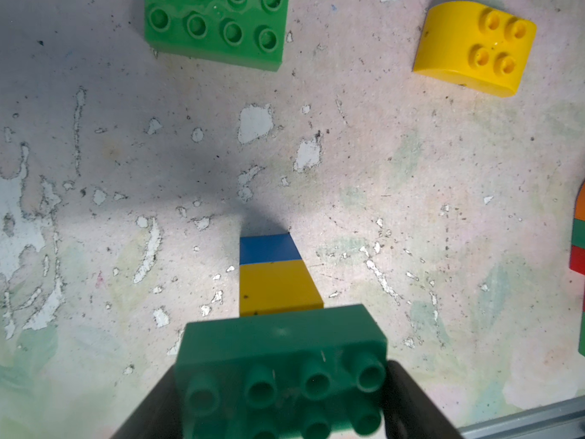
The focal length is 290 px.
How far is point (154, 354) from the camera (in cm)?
18.5
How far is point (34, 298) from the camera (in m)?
0.167
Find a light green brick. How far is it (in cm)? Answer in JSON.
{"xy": [214, 11], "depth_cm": 13.1}
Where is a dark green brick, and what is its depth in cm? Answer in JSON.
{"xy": [281, 355], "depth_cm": 7.7}
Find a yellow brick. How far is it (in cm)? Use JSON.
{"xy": [279, 286], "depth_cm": 12.0}
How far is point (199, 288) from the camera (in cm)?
17.9
